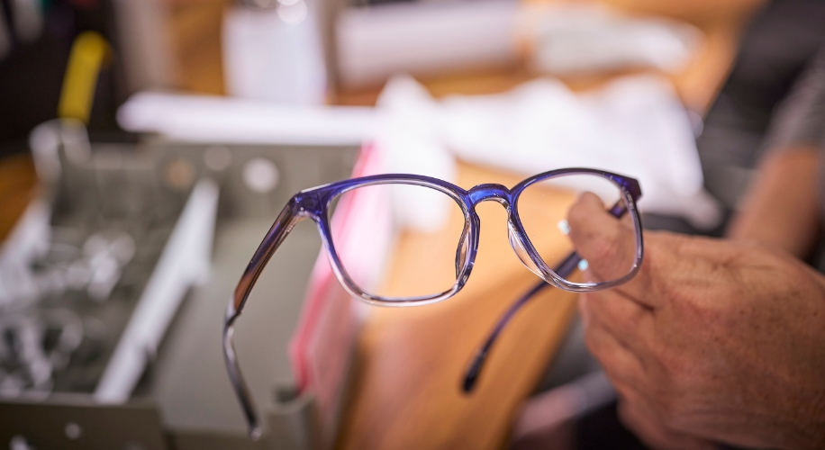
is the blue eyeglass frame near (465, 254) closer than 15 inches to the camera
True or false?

True.

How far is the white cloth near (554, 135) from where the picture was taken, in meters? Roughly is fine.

0.57 meters.

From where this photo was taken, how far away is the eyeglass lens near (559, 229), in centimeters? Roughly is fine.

31 centimeters.

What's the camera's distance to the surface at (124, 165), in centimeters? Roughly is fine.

47 centimeters.

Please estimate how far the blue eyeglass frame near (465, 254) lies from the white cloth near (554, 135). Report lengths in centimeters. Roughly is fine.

31 centimeters.

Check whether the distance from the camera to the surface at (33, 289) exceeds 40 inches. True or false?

False.

